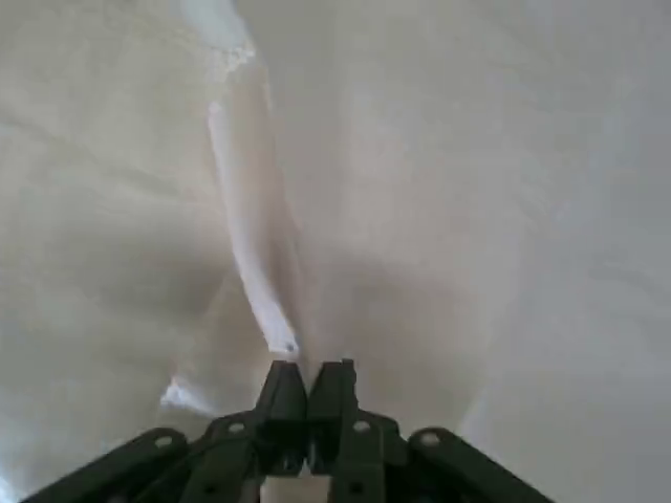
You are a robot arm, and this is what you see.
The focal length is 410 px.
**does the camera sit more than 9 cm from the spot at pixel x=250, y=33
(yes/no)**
yes

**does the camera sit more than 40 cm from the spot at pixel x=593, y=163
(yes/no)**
no

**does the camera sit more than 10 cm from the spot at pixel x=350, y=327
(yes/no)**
yes

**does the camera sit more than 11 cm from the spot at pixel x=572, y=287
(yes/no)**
yes

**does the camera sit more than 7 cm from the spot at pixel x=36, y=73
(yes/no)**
yes

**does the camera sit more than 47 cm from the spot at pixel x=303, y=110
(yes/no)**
no

